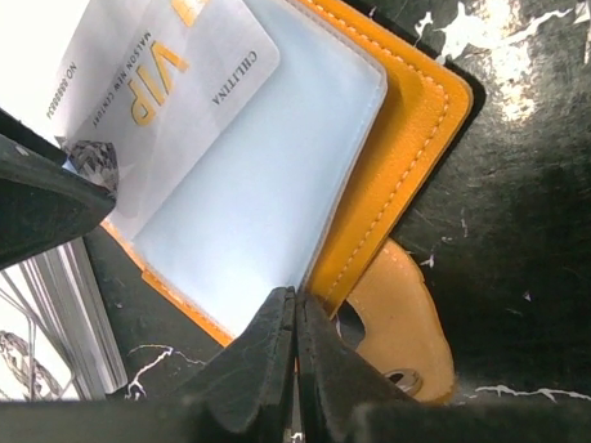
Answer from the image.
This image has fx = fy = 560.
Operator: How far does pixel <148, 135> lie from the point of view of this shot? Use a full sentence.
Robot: The range from the camera to pixel <148, 135> is 6 in.
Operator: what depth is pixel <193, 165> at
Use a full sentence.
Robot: In camera coordinates, pixel <193, 165> has a depth of 6 in.
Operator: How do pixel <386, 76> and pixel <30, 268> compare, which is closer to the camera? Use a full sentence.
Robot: In this photo, of pixel <386, 76> and pixel <30, 268>, the one closer to the camera is pixel <386, 76>.
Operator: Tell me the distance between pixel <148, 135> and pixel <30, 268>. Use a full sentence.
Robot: Measured in 3D, the distance from pixel <148, 135> to pixel <30, 268> is 3 in.
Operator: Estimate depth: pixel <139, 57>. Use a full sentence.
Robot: The image puts pixel <139, 57> at a depth of 6 in.
